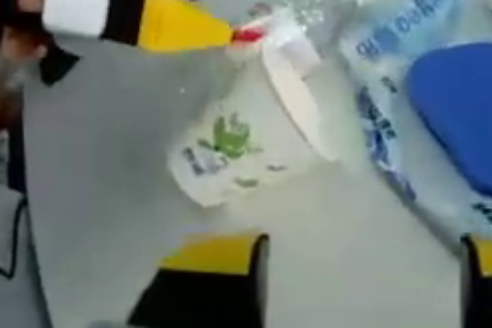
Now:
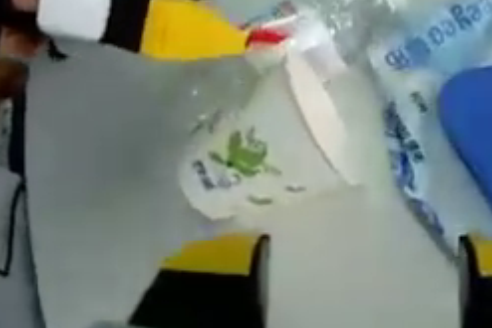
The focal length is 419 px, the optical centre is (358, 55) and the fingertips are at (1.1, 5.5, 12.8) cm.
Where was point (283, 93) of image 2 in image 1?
[262, 83]
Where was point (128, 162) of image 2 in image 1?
[124, 155]
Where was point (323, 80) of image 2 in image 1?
[301, 74]
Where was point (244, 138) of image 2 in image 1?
[227, 122]
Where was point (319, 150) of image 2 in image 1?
[298, 130]
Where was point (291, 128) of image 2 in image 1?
[271, 112]
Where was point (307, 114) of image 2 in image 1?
[285, 99]
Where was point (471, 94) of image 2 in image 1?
[436, 72]
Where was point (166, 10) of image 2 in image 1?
[160, 5]
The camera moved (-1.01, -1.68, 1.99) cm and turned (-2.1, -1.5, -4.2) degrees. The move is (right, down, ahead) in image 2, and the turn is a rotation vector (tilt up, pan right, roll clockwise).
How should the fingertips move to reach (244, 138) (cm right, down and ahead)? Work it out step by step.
Match in image 1: (227, 122)
Lens distortion: small
Corrected for the turn = (227, 122) rotated by (2.1, 1.5, 4.2) degrees = (236, 97)
Disparity in y = 97 - 138 = -41 px
Pixels from centre = 97 - 55 = 42 px
Depth = (focal length * move down - pixels from centre * move ahead) / disparity = (419 * (-1.68) - 42 * 1.99) / (-41) = (-703.92 - 83.58) / (-41) = -787.5 / (-41) = 19.2 cm
Right of the camera ~ -5.4 cm
Down from the camera ~ 4.0 cm
From the fingertips = (right, down, depth) - fingertips = (-5.4, 4.0, 19.2) - (1.1, 5.5, 12.8) = (-6.5, -1.5, 6.4) cm
Between the fingers? no
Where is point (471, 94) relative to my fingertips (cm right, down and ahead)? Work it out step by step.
Match in image 1: (436, 72)
Lens distortion: small
Corrected for the turn = (436, 72) rotated by (2.1, 1.5, 4.2) degrees = (446, 63)
Disparity in y = 63 - 94 = -31 px
Pixels from centre = 63 - 55 = 8 px
Depth = (focal length * move down - pixels from centre * move ahead) / disparity = (419 * (-1.68) - 8 * 1.99) / (-31) = (-703.92 - 15.92) / (-31) = -719.84 / (-31) = 23.2 cm
Right of the camera = (x - centre x) * depth / focal length = (471 - 358) * 23.2 / 419 = 6.3 cm
Down from the camera = (y - centre y) * depth / focal length = (94 - 55) * 23.2 / 419 = 2.2 cm
From the fingertips = (right, down, depth) - fingertips = (6.3, 2.2, 23.2) - (1.1, 5.5, 12.8) = (5.2, -3.3, 10.4) cm
Between the fingers? no
